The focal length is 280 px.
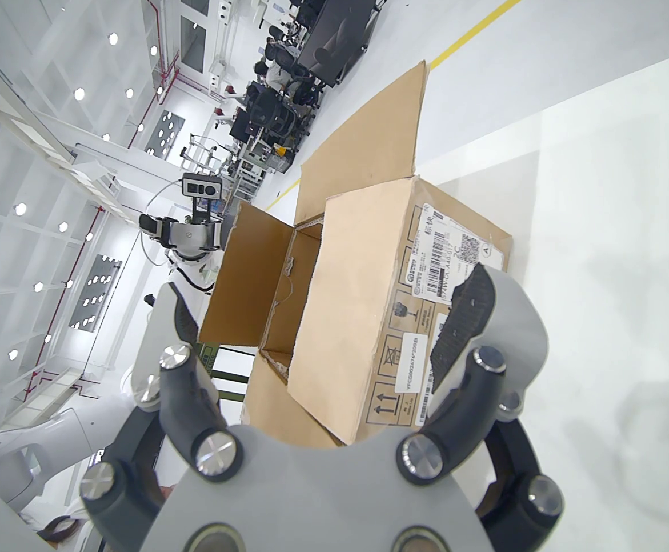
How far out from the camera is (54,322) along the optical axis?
509.4cm

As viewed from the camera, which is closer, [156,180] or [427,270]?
[427,270]

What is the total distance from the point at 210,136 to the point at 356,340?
6.367 meters

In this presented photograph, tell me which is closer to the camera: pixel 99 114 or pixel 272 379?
pixel 272 379

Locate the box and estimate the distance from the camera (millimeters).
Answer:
(458, 246), 258 millimeters

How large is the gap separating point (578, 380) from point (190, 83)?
306.93 inches

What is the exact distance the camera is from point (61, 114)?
373.7 centimetres

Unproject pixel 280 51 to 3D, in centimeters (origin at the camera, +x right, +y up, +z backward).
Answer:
(-72.5, 295.8, -333.1)

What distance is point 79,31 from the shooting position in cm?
328.2

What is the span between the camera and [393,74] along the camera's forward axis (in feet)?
7.291

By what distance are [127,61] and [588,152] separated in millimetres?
7096

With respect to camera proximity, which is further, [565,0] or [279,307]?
[565,0]

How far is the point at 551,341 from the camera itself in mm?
243

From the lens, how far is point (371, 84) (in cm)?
256.7

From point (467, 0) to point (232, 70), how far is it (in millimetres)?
5263

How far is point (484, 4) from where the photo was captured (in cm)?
145.7

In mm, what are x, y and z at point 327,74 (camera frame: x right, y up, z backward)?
(-94, 2484, -3165)

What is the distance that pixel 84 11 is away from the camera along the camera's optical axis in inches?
121.23
